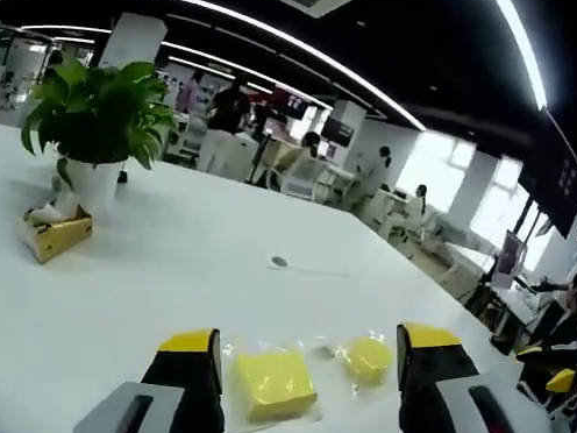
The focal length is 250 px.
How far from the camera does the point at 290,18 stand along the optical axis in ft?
8.910

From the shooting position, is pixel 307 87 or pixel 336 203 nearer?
pixel 336 203

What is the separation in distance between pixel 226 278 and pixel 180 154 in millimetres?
2851

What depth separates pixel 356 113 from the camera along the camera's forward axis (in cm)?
628.0

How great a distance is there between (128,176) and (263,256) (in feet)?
1.651

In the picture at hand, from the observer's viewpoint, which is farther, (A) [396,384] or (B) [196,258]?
(B) [196,258]

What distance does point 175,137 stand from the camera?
275.1 cm

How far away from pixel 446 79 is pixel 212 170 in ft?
11.218

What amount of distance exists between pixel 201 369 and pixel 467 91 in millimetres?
3985

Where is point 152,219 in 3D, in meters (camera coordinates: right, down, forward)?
(-0.315, 0.007, 0.511)

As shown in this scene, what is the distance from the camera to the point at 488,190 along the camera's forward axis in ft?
12.387

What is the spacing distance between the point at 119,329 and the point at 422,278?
3.178 ft

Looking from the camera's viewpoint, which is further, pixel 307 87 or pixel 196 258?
pixel 307 87

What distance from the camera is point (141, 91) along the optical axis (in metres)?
0.352

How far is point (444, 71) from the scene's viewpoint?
237.2cm

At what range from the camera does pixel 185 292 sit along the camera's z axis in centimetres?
36.2

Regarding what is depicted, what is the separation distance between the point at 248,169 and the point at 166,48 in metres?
4.396

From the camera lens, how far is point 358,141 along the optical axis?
6948 mm

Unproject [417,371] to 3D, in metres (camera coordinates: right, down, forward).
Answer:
(0.042, 0.053, 0.063)

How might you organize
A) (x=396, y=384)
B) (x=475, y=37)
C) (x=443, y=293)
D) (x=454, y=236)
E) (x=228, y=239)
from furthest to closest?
(x=454, y=236) → (x=475, y=37) → (x=443, y=293) → (x=228, y=239) → (x=396, y=384)

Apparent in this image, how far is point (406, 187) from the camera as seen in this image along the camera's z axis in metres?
5.455

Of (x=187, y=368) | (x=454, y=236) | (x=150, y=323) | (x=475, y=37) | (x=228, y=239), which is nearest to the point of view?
(x=187, y=368)

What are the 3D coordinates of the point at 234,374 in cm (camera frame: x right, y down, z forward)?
(-7.2, 19.7, 25.9)
